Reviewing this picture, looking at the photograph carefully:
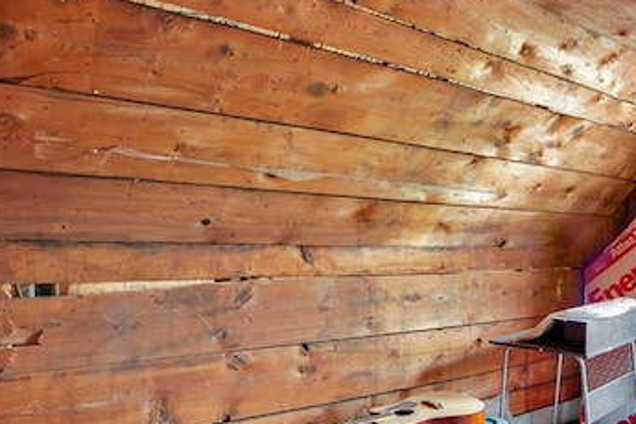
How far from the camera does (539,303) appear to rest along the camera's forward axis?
303 centimetres

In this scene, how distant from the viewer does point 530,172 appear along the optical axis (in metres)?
2.45

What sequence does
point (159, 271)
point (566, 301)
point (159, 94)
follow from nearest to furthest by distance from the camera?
1. point (159, 94)
2. point (159, 271)
3. point (566, 301)

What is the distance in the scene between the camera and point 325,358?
7.62 feet

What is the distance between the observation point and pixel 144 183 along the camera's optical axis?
1.82 metres

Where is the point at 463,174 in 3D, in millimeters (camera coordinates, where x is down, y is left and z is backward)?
(-150, -598, -2285)

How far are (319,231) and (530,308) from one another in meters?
1.47

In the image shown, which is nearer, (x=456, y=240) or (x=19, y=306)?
(x=19, y=306)

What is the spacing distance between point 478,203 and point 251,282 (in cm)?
106

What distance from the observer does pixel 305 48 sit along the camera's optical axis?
5.38 feet

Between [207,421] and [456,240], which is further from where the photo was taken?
[456,240]

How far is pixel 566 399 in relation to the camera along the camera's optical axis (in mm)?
3152

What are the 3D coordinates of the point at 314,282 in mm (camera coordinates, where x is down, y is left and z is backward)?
(292, 8, -2291)

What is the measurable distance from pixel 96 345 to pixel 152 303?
21cm

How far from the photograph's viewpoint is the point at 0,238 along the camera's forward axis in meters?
1.77

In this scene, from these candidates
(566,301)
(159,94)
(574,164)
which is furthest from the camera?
(566,301)

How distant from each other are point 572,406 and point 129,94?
2951 mm

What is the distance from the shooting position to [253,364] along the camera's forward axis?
216 centimetres

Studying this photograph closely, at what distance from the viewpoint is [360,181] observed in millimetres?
2103

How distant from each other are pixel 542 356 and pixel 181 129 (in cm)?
240

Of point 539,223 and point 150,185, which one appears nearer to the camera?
point 150,185

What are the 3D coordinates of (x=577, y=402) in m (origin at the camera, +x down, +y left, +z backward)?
(1.16, -1.58, -3.18)

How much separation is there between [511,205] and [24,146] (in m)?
1.93
